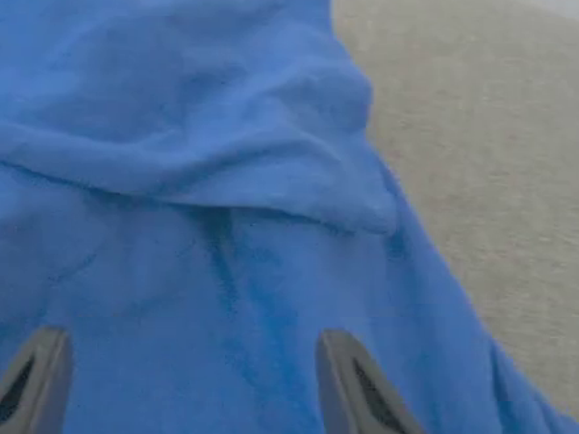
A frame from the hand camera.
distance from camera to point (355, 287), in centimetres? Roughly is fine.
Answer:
19 centimetres
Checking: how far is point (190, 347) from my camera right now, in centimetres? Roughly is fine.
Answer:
17 centimetres
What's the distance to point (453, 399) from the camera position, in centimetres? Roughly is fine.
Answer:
19 centimetres
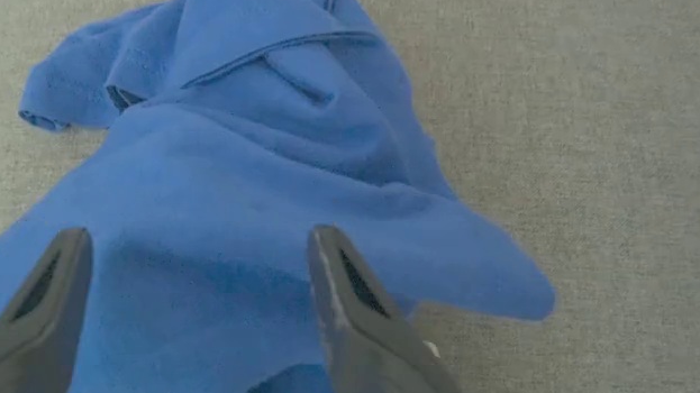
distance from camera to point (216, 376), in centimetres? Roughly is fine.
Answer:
13 centimetres
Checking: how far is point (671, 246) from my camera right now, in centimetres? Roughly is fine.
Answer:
25 centimetres
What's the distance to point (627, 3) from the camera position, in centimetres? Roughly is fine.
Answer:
31 centimetres
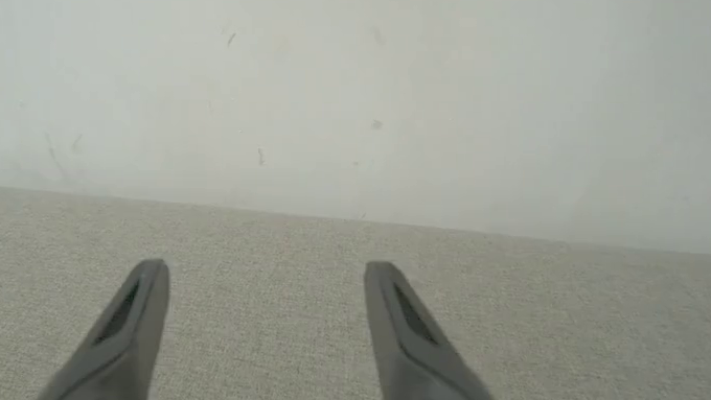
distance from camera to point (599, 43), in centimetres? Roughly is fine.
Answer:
50 centimetres
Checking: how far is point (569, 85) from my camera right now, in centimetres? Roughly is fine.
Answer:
52 centimetres
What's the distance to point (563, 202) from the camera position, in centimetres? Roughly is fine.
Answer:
58 centimetres
